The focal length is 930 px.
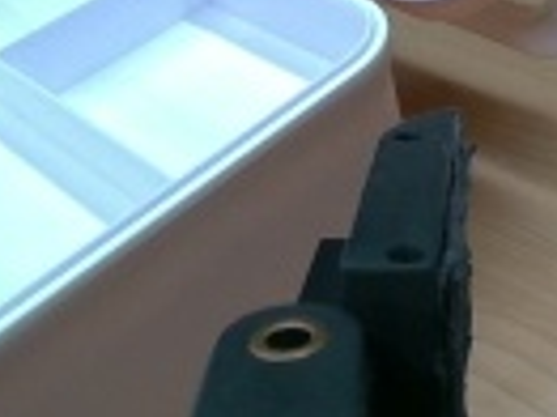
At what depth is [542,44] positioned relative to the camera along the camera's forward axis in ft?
1.180

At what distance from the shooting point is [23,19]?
1.186ft

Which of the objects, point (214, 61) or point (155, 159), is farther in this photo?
point (214, 61)

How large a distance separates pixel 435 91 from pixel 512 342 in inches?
6.06

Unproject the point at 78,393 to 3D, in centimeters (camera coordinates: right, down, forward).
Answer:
(-4.5, 4.3, 23.9)

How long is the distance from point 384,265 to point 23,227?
218 mm

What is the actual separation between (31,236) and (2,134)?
4.9 centimetres

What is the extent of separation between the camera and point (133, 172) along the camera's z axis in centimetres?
25.3

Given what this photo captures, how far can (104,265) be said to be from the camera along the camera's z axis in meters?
0.224

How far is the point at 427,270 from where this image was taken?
0.238 feet

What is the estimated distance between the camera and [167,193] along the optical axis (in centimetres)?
23.1

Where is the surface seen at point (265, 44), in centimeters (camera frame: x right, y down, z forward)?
(-0.3, -5.3, 30.6)

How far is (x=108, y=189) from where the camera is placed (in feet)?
0.866

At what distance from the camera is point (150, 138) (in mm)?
286

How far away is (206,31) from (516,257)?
14.4cm

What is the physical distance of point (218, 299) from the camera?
25.6cm

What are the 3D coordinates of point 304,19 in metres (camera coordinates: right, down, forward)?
(0.008, -0.059, 0.293)

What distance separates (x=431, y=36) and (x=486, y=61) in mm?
40

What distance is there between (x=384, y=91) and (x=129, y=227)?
0.265ft
